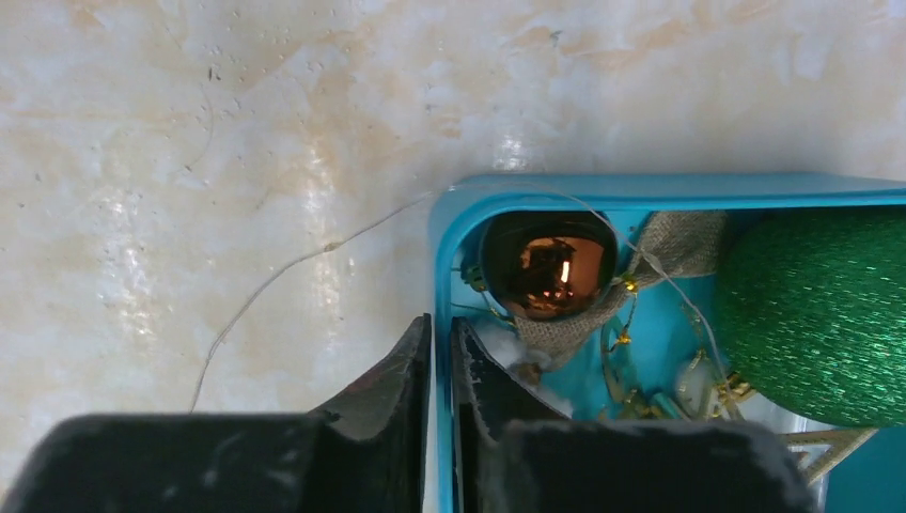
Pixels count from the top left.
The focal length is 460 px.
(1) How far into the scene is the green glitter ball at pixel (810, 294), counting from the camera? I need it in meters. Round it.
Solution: approx. 0.14 m
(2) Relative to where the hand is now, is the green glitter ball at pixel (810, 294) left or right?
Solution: right
